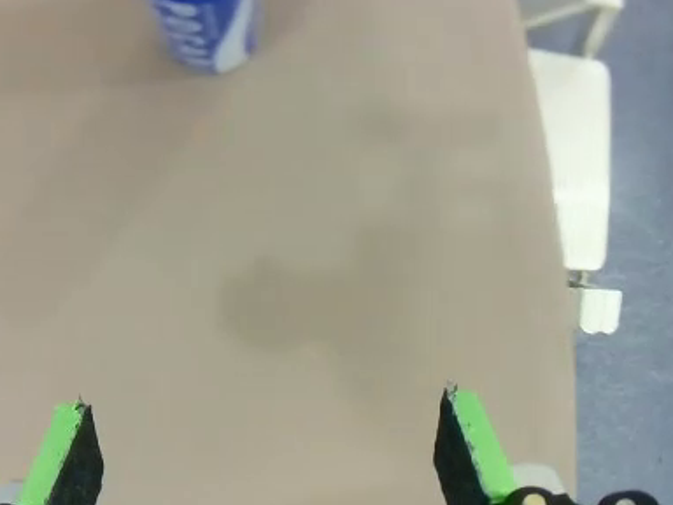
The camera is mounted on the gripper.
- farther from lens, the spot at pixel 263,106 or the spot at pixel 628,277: the spot at pixel 628,277
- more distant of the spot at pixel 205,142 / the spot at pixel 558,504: the spot at pixel 205,142
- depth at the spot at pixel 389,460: 356 millimeters
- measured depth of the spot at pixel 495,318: 360 millimeters
